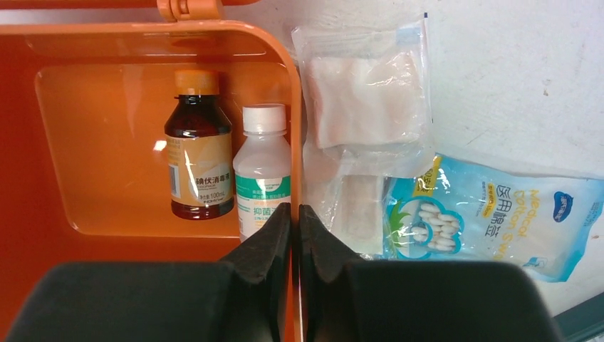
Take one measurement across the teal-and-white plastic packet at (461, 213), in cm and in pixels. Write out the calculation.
Physical size ≈ 16.7 cm
Edges: (387, 202), (588, 232)
Size in the image = √((588 - 387)² + (232 - 202)²) = 203 px
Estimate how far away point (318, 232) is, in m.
0.10
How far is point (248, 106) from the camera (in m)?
0.20
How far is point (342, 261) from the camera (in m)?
0.08
